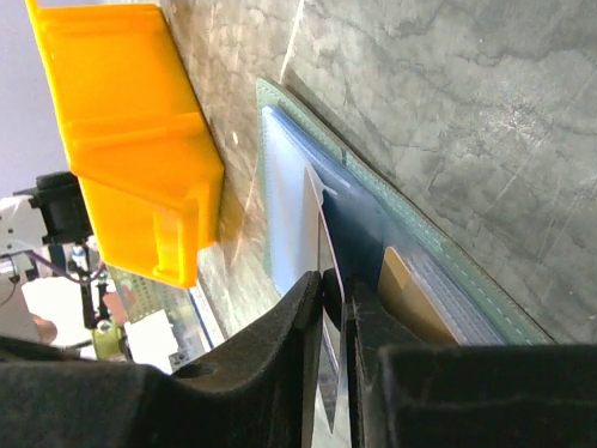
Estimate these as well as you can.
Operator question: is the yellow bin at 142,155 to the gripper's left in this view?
Yes
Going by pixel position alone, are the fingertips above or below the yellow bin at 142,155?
In the image, the fingertips are below the yellow bin at 142,155.
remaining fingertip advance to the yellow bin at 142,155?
Around 114 millimetres to go.
